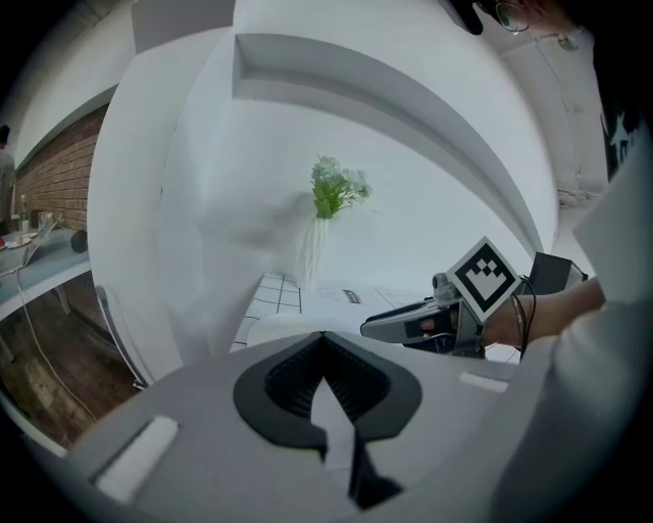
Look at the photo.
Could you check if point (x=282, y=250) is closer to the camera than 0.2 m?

no

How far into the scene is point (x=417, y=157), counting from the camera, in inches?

Somewhere near 19.8 in.

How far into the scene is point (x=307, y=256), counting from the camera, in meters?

Roughly 0.410 m.

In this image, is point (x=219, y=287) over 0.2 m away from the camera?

yes

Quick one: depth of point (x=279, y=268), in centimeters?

That's 51.3 cm.

